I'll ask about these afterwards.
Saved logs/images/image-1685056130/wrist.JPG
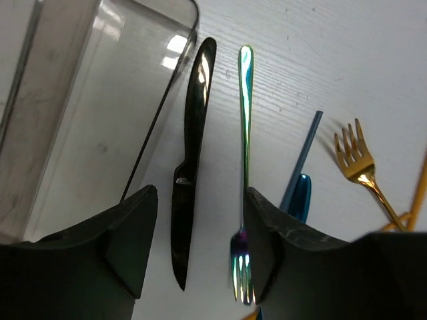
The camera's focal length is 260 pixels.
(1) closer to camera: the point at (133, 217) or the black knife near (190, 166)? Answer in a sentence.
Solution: The point at (133, 217) is the nearer one.
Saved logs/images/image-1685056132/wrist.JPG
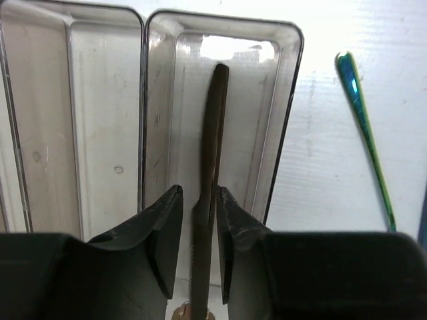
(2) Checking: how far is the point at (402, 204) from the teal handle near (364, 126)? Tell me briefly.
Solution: Close to 0.074 m.
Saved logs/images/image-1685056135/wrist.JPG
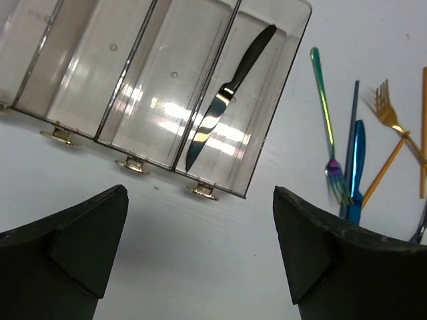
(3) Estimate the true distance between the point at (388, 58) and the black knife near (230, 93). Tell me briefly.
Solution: Somewhere around 0.234 m.
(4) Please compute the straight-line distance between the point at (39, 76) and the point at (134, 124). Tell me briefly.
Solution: About 0.119 m, straight-line.
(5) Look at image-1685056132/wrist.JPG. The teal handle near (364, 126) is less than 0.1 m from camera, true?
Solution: No.
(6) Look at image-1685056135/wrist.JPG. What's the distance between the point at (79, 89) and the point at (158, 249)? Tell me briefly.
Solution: Looks like 0.211 m.
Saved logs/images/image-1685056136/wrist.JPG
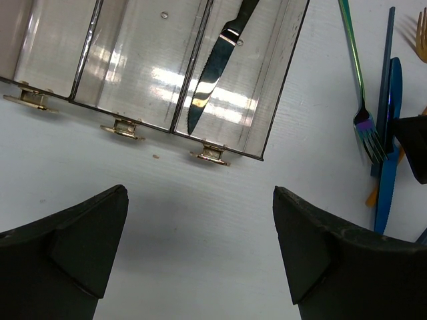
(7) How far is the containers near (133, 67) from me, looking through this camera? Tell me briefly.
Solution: Around 0.259 m.
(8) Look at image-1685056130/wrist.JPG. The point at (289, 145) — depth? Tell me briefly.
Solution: About 0.214 m from the camera.
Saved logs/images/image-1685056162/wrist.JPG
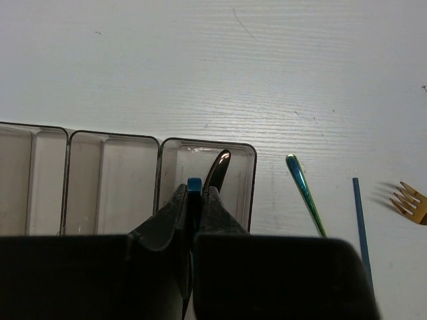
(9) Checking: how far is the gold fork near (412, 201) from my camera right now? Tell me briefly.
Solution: Roughly 0.253 m from the viewpoint.
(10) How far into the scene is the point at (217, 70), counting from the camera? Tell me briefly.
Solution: Estimated at 0.266 m.
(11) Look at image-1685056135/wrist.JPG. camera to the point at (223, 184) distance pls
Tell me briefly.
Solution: Depth: 0.326 m.
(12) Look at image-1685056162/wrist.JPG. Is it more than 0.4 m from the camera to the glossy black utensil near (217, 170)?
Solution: No.
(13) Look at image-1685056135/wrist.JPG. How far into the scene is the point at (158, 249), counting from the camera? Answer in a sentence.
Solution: The point at (158, 249) sits about 0.316 m away.
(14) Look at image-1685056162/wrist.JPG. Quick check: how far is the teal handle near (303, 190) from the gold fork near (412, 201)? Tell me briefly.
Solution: Close to 0.105 m.
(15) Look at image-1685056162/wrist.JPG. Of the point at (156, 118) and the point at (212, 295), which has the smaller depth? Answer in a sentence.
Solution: That would be the point at (212, 295).
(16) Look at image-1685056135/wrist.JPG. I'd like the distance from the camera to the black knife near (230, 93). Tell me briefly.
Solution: Maybe 0.327 m.
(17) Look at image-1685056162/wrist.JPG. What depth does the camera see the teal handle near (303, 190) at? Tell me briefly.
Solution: Depth: 0.262 m.
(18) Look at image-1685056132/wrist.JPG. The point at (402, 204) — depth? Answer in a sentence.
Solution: Its depth is about 0.204 m.
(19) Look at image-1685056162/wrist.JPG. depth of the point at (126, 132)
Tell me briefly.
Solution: 0.275 m.
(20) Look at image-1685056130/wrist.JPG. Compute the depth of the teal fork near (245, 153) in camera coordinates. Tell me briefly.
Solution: About 0.214 m.
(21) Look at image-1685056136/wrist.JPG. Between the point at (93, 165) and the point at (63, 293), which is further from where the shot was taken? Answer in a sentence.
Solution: It would be the point at (93, 165).
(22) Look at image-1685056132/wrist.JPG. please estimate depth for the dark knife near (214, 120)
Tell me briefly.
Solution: 0.195 m or so.
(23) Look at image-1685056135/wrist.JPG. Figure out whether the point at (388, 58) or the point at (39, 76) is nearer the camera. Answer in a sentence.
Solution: Pretty sure it's the point at (39, 76).
